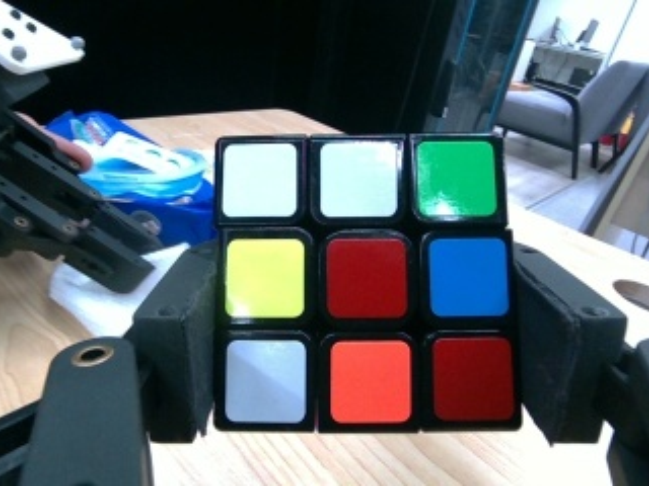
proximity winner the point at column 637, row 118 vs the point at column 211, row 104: The point at column 211, row 104
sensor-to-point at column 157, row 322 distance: 0.065 meters
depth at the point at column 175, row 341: 0.066 meters
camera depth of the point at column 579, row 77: 4.253 meters
